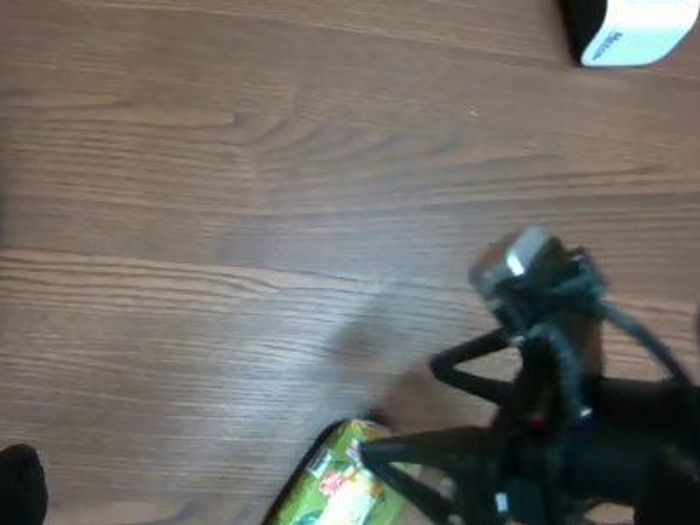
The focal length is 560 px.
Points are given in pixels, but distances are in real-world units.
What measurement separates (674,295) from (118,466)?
0.452 m

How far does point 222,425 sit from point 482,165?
0.288 meters

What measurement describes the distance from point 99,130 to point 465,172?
283 mm

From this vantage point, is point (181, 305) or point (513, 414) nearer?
point (513, 414)

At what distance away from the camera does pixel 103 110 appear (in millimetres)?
413

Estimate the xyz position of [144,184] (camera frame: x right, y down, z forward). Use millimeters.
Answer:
(-149, -56, 405)

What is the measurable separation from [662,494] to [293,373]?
1.072ft

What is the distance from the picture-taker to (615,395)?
24.2 cm

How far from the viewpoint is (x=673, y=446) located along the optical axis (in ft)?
0.717

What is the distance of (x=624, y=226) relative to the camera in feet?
1.587

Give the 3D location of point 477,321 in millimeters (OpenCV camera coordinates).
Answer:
(97, 45, 433)

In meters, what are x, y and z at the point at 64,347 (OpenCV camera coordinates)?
(-0.190, 0.057, 0.367)

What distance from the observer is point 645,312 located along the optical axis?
1.532ft

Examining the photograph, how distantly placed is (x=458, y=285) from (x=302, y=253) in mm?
123

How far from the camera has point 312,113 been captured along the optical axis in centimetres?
44.8

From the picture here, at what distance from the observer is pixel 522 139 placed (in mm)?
484

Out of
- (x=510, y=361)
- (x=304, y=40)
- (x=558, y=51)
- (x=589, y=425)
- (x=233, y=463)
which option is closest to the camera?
(x=589, y=425)

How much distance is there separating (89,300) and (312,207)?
172 millimetres

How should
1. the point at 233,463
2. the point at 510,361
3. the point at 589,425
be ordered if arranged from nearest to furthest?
the point at 589,425, the point at 233,463, the point at 510,361

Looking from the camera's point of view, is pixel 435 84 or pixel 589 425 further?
pixel 435 84

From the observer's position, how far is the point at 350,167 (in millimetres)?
443

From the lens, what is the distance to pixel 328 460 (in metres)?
0.353

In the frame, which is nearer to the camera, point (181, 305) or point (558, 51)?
point (181, 305)
